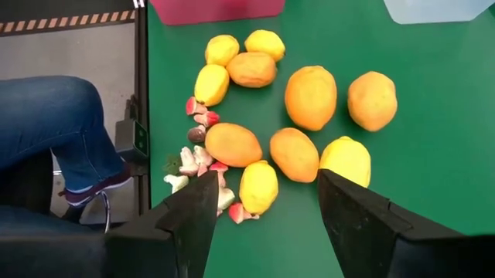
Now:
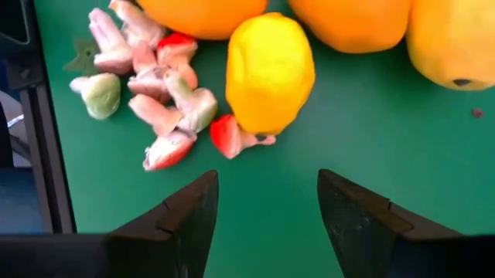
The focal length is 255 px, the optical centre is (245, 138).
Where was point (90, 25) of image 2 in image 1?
[181, 153]
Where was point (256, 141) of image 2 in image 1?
[250, 216]
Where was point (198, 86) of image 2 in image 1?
[226, 186]
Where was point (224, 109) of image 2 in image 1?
[237, 200]
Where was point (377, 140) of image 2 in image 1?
[308, 223]
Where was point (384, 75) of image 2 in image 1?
[314, 191]
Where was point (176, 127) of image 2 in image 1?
hidden
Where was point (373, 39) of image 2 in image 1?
[304, 176]
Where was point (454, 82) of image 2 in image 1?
hidden
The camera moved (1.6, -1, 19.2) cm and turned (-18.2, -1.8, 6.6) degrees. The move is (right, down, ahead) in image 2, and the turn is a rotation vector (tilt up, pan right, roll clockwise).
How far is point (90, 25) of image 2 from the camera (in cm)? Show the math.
In image 1: (181, 153)
Lens distortion: small
With the camera's turn undone = (181, 153) rotated by (18.2, 1.8, -6.6) degrees = (185, 78)
Parallax in x = 185 − 90 = 95 px
Pixels from centre = 185 − 245 = -60 px
Depth = (focal length × move right − pixels from centre × move ahead) / parallax = (255 × 1.6 − (-60) × 19.2) / 95 = (408 − (-1152)) / 95 = 1560 / 95 = 16.4 cm
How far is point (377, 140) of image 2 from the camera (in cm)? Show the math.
In image 1: (308, 223)
Lens distortion: small
With the camera's turn undone = (308, 223) rotated by (18.2, 1.8, -6.6) degrees = (318, 132)
Parallax in x = 318 − 377 = -59 px
Pixels from centre = 318 − 245 = 73 px
Depth = (focal length × move right − pixels from centre × move ahead) / parallax = (255 × 1.6 − 73 × 19.2) / (-59) = (408 − 1401.6) / (-59) = -993.6 / (-59) = 16.8 cm
